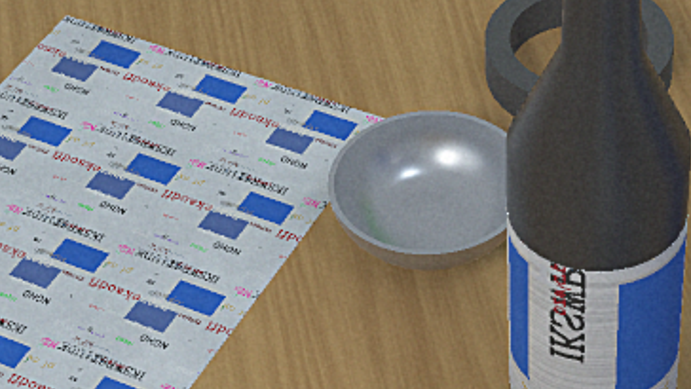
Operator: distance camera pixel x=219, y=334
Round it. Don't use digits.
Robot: one hundred six centimetres
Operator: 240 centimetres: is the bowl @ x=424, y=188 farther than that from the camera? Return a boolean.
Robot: false
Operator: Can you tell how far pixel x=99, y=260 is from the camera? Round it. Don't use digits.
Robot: one hundred ten centimetres
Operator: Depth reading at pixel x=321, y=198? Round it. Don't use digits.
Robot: one hundred twelve centimetres
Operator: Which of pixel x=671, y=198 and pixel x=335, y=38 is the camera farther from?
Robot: pixel x=335, y=38
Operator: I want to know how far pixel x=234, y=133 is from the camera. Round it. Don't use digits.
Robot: one hundred sixteen centimetres
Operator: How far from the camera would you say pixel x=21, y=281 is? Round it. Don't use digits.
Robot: one hundred nine centimetres
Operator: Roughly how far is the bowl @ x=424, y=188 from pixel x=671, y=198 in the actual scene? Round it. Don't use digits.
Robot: twenty-eight centimetres
